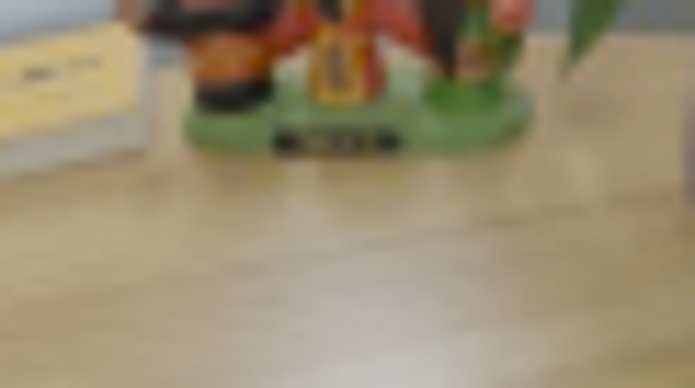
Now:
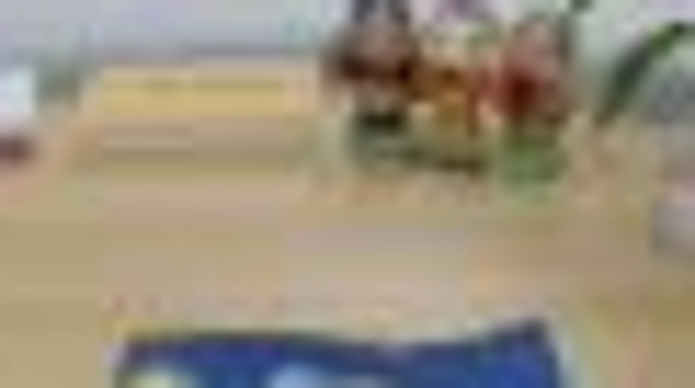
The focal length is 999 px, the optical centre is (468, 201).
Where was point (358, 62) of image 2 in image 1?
[182, 8]
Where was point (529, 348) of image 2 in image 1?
out of view
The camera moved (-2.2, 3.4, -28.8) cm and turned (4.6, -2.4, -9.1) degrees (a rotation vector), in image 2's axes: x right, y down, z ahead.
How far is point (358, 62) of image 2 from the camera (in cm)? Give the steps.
Same point in image 1: (182, 8)
Lens distortion: too large to triangulate
Depth ≈ 77.1 cm
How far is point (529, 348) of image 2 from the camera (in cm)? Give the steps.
Same point in image 1: out of view, so can't triangulate
Depth ≈ 56.1 cm
